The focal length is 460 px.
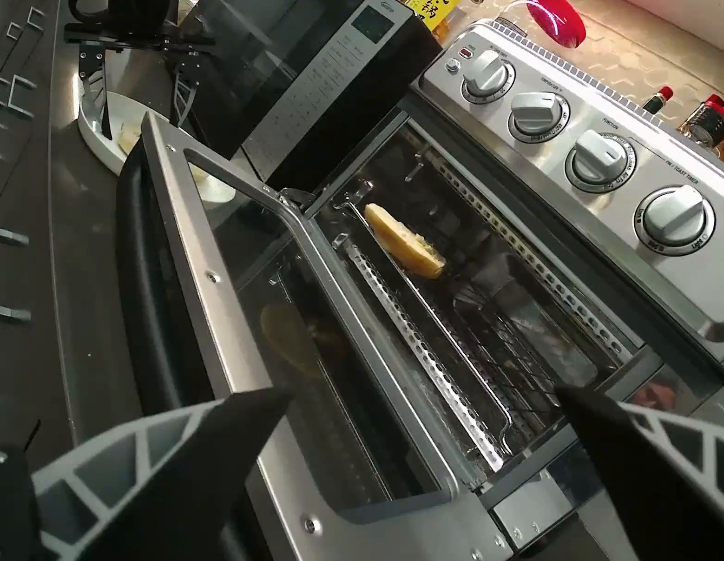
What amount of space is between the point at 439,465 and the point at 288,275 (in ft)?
0.821

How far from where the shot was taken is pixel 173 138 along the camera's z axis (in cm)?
37.7

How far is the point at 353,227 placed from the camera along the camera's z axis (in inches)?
18.24

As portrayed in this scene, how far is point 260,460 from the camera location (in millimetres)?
189

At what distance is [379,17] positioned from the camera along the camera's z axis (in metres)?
0.473

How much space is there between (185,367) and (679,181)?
1.099 feet

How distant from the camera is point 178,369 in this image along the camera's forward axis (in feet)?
0.871

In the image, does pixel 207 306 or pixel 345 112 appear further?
pixel 345 112

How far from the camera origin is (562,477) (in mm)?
280

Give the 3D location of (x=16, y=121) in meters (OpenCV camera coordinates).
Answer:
(-0.454, -0.204, 0.555)

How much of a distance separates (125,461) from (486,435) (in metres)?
0.292

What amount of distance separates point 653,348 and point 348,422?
9.77 inches

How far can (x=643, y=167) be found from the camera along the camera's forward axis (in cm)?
28.6

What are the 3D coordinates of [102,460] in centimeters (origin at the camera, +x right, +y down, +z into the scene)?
(-4.5, 3.1, 7.6)

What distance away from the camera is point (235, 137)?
57.7 cm

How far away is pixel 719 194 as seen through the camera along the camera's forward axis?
251mm

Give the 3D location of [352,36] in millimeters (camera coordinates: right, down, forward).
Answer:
(-15, -273, 492)

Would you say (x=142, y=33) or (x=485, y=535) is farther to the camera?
(x=142, y=33)

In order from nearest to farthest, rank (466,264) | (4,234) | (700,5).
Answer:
1. (466,264)
2. (4,234)
3. (700,5)

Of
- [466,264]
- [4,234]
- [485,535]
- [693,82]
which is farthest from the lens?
[693,82]

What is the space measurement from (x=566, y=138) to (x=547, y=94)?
4.4 centimetres

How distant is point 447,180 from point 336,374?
20.6 cm

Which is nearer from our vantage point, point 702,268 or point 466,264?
point 702,268
